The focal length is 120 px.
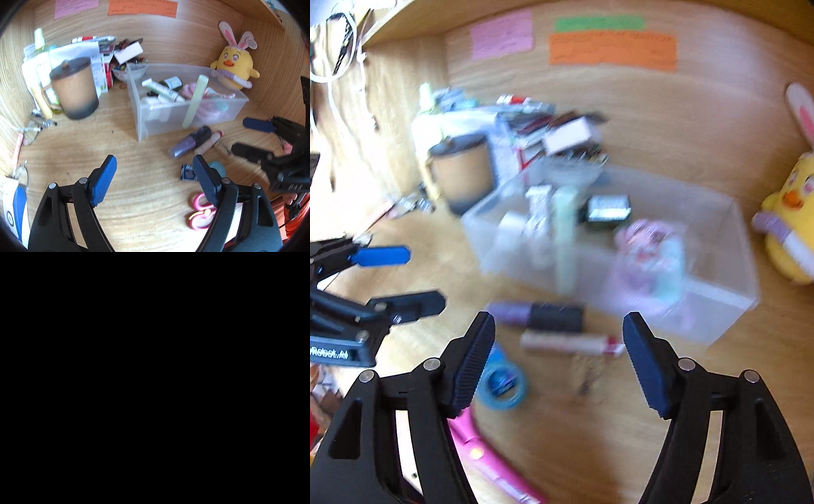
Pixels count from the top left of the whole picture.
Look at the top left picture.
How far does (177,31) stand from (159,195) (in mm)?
441

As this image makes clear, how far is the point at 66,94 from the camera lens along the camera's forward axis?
16.4 centimetres

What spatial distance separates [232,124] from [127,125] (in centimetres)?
24.7

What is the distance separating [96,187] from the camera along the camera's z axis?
0.218 ft

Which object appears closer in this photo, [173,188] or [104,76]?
[173,188]

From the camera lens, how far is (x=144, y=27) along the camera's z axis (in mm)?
270

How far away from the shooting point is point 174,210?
0.426ft

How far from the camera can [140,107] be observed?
0.146m

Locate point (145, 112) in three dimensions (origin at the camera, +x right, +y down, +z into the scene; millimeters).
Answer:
(-12, -18, 155)

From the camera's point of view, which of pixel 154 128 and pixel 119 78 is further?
pixel 119 78

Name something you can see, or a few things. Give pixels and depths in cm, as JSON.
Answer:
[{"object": "bin", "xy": [174, 116], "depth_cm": 18.3}]

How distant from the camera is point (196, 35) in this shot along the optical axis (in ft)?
1.045

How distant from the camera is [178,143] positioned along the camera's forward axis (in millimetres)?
190

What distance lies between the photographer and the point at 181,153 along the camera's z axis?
17.7cm

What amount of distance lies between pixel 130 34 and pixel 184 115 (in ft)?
0.985

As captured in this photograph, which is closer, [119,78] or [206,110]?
[206,110]

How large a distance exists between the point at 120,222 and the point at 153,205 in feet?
0.170

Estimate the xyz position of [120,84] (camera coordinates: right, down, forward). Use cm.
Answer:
(-10.0, -12.1, 32.4)
